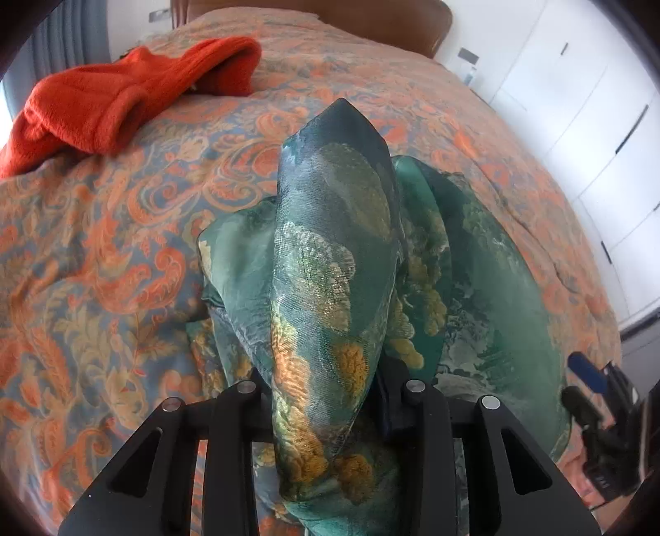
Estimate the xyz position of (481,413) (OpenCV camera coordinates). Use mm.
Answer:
(43, 39, 53)

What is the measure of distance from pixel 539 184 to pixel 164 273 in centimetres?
78.9

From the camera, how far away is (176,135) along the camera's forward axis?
0.268m

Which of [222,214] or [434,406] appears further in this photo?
[222,214]

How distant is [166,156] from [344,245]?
0.310m

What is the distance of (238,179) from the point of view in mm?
244

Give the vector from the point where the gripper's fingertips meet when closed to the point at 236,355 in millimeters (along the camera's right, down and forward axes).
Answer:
(-58, 18, 19)

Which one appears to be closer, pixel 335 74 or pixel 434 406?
pixel 434 406

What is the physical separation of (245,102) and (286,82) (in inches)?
6.37

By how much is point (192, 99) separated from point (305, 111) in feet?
0.659

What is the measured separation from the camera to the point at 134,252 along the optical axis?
187 millimetres

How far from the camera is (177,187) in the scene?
22.7 cm

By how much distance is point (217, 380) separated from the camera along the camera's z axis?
5.96 inches

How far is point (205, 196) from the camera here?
22.8cm

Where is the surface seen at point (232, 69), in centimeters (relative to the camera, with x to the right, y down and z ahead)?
(-15.6, -33.2, 29.7)

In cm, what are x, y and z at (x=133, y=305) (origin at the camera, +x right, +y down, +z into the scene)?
(-16.2, 2.8, 16.6)

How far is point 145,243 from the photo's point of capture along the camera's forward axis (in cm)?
19.4

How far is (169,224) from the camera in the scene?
20.7 cm

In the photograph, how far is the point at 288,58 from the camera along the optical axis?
1.638ft

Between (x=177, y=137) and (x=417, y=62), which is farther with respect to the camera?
(x=417, y=62)

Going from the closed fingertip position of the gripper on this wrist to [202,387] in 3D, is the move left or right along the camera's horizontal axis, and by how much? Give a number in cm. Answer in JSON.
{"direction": "left", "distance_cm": 8.9}

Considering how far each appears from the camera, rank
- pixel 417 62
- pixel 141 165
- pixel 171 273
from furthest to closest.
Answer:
pixel 417 62, pixel 141 165, pixel 171 273

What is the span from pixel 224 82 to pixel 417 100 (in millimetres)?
474

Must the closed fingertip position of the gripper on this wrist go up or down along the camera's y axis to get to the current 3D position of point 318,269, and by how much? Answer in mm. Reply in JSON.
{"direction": "up", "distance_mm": 35}

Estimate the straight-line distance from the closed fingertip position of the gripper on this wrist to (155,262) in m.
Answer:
0.167

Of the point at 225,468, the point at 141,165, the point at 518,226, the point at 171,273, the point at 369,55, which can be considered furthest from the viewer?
the point at 369,55

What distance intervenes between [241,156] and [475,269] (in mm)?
262
